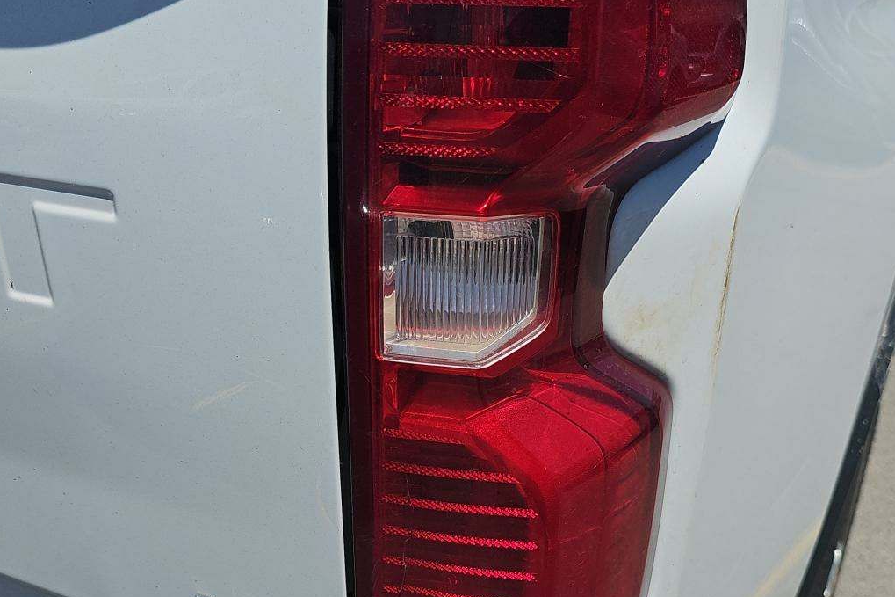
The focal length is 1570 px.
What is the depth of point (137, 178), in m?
1.092
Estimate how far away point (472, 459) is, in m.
1.116
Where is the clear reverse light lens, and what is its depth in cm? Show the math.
Location: (462, 287)
Edge pixels: (382, 310), (546, 261)
Size in the image = √((546 − 382)² + (310 − 261)²) = 171 px
Real size ≈ 11.8 cm
Distance = focal length × real size / size in the image = 1570 × 11.8 / 171 = 108.3 cm
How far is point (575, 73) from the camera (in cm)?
102.3
